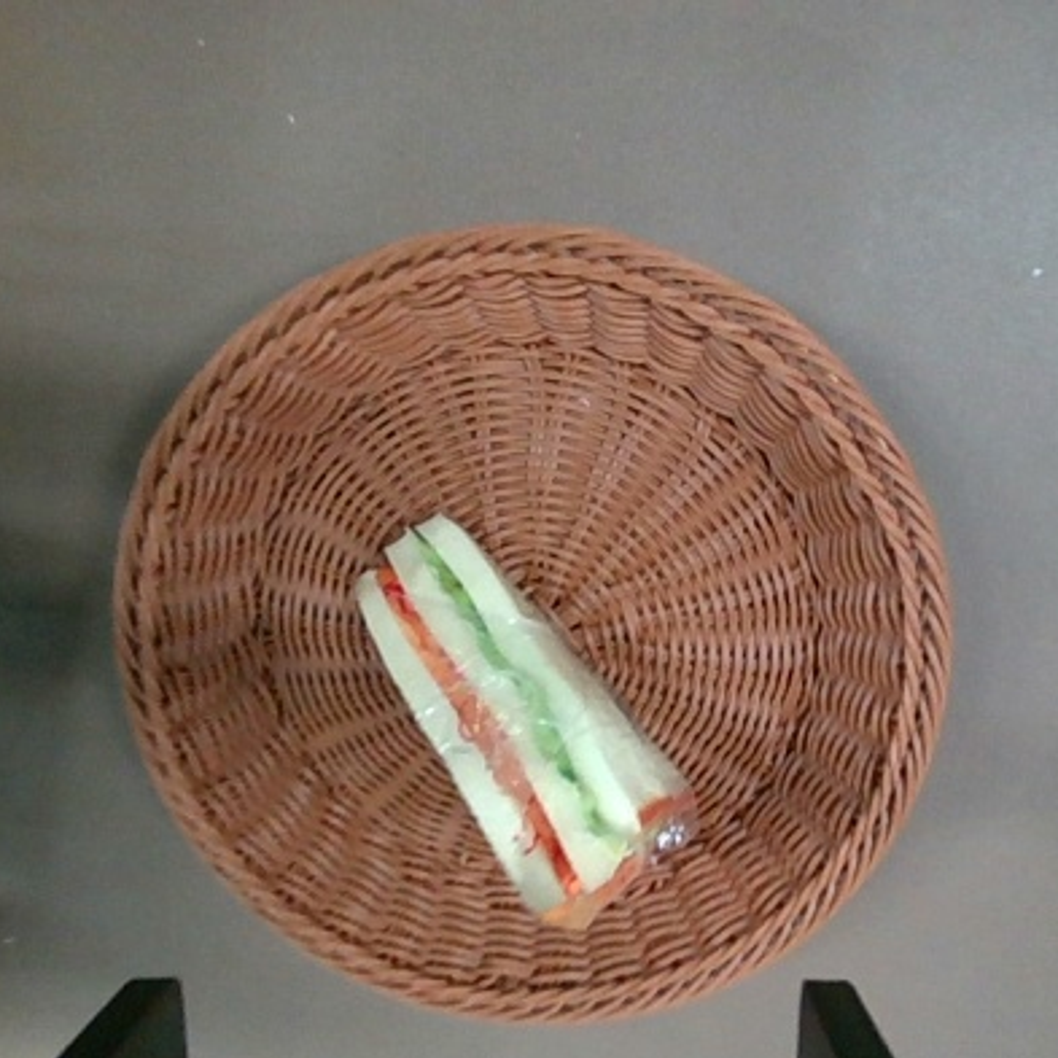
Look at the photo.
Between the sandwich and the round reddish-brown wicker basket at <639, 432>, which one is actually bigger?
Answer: the round reddish-brown wicker basket
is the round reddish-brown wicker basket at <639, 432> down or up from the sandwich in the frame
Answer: up
